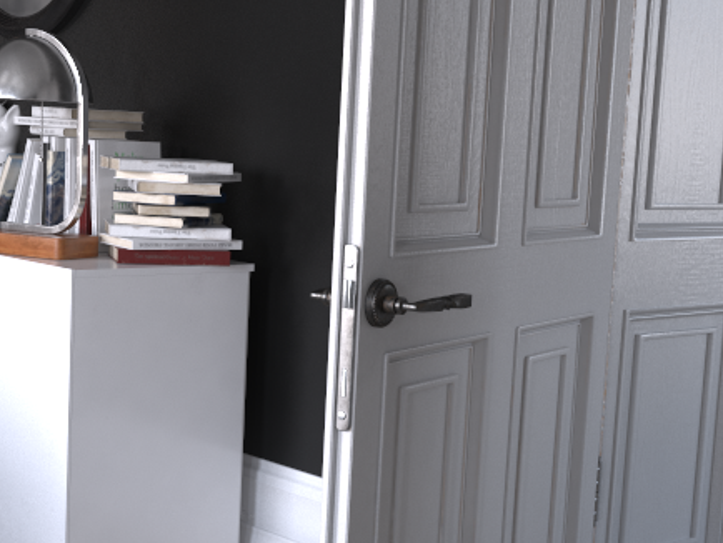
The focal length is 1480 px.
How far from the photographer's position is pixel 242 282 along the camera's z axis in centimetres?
399

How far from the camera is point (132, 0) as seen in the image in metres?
4.53

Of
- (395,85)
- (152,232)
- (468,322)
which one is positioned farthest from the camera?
(152,232)

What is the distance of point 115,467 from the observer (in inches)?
148

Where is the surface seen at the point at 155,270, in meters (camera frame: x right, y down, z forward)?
(-0.53, 0.00, 3.79)

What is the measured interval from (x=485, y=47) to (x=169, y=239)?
1.48 metres

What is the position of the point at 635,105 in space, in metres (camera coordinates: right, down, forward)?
(0.60, -0.36, 3.27)

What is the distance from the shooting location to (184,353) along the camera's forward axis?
3.88 meters

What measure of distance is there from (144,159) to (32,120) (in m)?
0.53

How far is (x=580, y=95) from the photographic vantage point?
303cm

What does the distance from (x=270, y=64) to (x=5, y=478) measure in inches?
52.0

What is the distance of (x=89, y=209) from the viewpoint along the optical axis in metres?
4.11

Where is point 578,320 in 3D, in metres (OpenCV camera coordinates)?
(0.46, 0.11, 3.14)

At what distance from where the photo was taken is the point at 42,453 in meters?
3.75

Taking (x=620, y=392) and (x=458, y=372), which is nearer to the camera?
(x=458, y=372)

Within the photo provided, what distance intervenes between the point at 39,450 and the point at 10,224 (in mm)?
636

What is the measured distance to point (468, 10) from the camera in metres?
2.59

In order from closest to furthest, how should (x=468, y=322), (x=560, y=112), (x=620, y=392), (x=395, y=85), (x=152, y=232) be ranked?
(x=395, y=85) < (x=468, y=322) < (x=560, y=112) < (x=620, y=392) < (x=152, y=232)

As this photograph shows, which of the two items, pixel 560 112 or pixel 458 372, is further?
pixel 560 112

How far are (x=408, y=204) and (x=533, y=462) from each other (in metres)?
0.79

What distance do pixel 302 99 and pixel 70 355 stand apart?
929 mm

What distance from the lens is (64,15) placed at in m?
4.75

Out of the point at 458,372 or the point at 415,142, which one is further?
the point at 458,372
